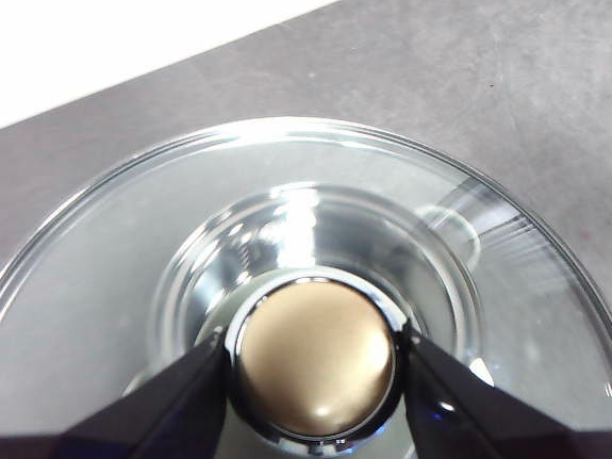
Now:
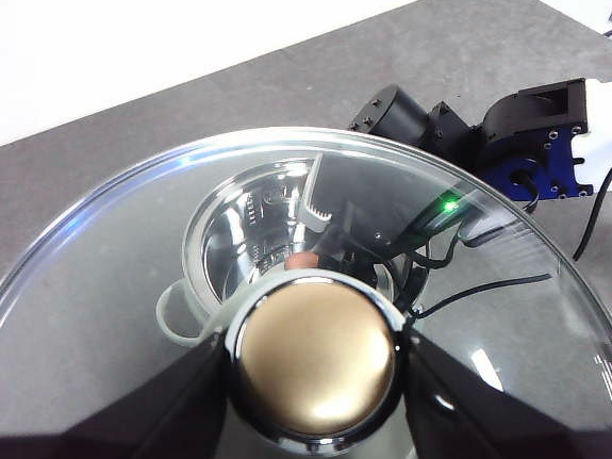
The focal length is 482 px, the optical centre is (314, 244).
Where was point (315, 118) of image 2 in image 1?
[319, 115]
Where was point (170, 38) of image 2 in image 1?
[141, 15]
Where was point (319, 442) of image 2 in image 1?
moved
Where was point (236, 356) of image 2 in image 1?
moved
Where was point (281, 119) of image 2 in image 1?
[278, 116]
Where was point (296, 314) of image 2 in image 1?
moved
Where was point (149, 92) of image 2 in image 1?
[118, 80]
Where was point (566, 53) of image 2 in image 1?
out of view
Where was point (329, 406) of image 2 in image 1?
moved
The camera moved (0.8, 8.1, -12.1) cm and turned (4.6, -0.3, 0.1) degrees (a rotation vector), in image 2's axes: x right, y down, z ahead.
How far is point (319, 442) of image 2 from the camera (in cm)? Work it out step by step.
Same point in image 1: it moved, so can't triangulate
Depth by eye ≈ 10.5 cm
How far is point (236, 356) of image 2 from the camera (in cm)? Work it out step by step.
Same point in image 1: it moved, so can't triangulate
Depth by eye ≈ 11.2 cm
